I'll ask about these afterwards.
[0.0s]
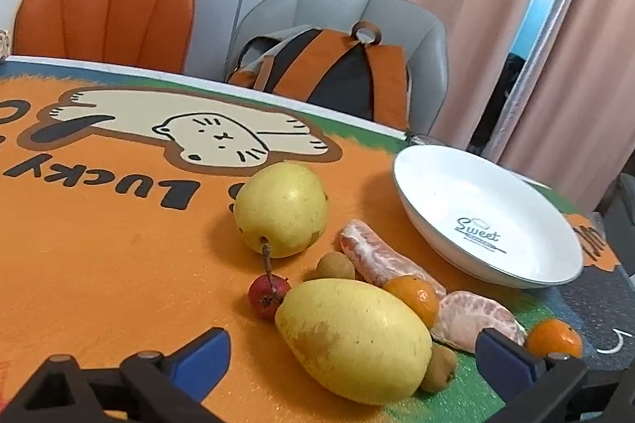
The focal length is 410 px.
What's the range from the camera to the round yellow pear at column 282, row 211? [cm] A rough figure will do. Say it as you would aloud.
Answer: Twenty-four centimetres.
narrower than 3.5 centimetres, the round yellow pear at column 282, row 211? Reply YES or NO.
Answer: NO.
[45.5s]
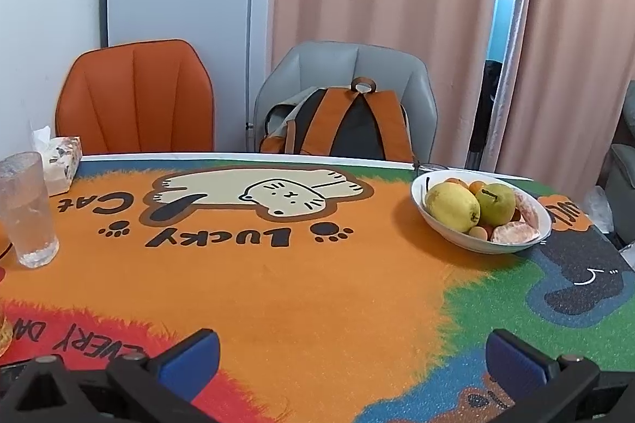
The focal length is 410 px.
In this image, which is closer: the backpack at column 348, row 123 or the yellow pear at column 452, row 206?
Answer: The yellow pear.
